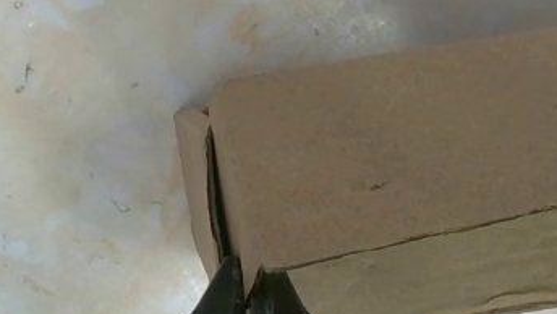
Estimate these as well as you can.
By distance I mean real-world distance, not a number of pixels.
Pixel (x=135, y=50) is how far from pixel (x=512, y=127)?
=> I get 12.8 centimetres.
Who's farther from the camera here, pixel (x=313, y=186) or pixel (x=12, y=156)?
=> It's pixel (x=12, y=156).
Pixel (x=512, y=127) — depth?
=> Its depth is about 14.3 centimetres.
Estimate depth: pixel (x=297, y=21).
=> Pixel (x=297, y=21) sits about 23.5 centimetres away.
Camera distance of pixel (x=135, y=50)?
=> Around 22.6 centimetres.
What distance separates pixel (x=115, y=117) from the camera?
=> I'd say 22.7 centimetres.
what is distance of pixel (x=114, y=313) to the camera
=> About 23.5 centimetres from the camera.
Find the distance between pixel (x=115, y=117) and pixel (x=12, y=156).
=> I get 3.5 centimetres.
